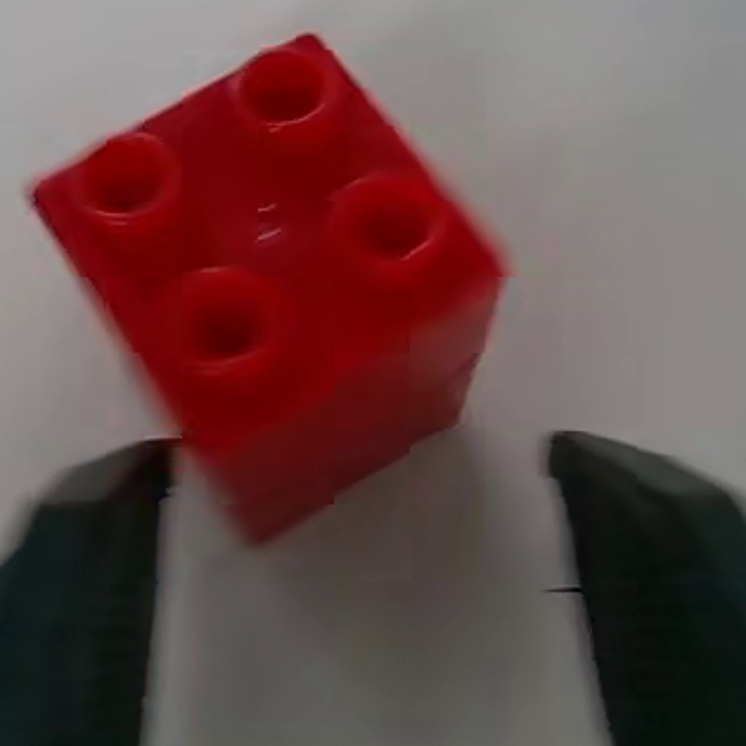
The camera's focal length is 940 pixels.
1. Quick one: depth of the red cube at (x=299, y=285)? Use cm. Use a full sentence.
The depth of the red cube at (x=299, y=285) is 8.5 cm.
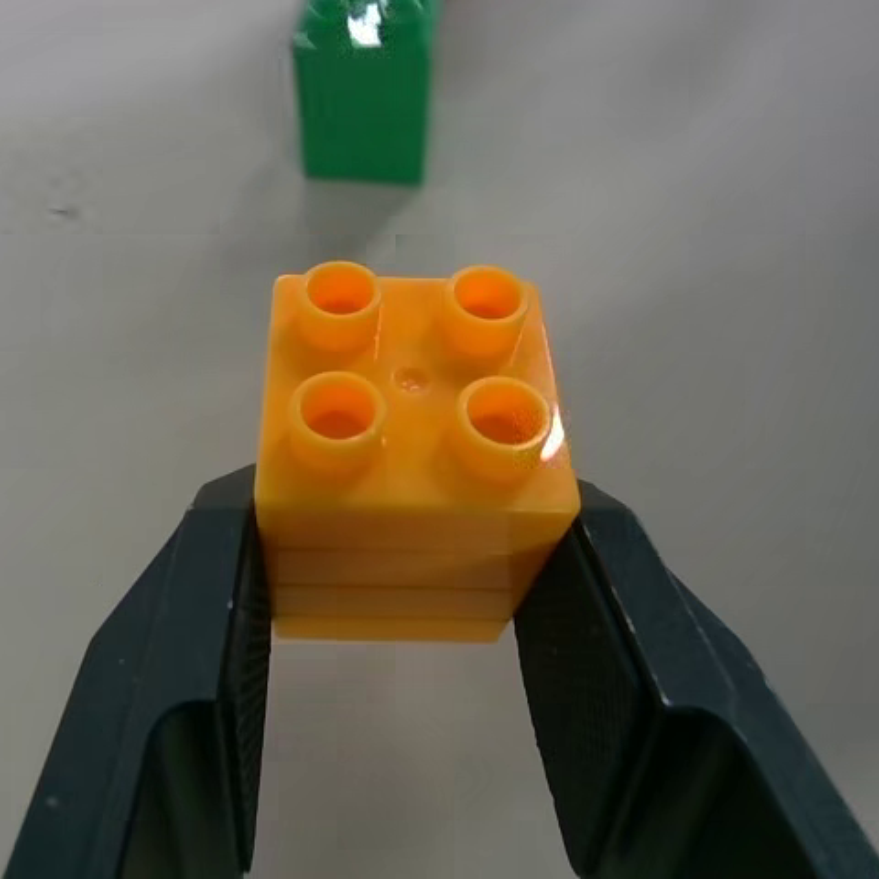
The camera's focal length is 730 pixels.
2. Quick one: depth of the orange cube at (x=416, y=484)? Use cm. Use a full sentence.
The depth of the orange cube at (x=416, y=484) is 7.3 cm.
